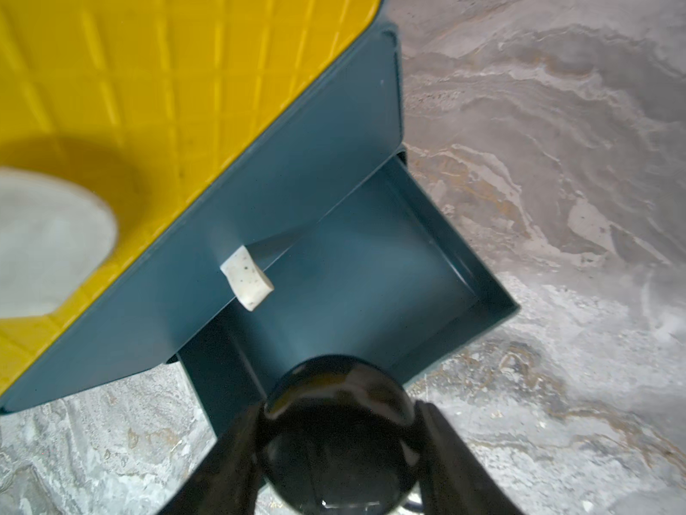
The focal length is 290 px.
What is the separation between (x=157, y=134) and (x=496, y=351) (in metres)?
0.217

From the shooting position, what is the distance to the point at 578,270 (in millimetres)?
191

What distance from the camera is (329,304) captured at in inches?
8.79

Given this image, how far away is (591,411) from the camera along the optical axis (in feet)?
0.596

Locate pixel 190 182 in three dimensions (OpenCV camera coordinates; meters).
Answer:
(-0.042, -0.019, 0.078)

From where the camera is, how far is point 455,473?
0.200 ft

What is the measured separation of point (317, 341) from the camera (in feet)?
0.733

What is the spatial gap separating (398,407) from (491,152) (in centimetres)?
19.7

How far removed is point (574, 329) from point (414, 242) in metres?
0.114

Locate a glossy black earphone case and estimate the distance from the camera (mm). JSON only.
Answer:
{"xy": [338, 445], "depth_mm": 74}

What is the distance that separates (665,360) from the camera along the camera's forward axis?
175 millimetres

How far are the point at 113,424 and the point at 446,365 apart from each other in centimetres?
31.3

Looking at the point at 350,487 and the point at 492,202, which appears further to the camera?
the point at 492,202

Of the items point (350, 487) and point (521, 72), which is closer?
point (350, 487)

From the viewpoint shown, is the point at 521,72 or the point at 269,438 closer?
the point at 269,438

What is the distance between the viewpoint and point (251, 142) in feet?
0.267

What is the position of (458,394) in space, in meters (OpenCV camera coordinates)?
(0.081, 0.089, 0.202)

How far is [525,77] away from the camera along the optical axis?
0.690ft
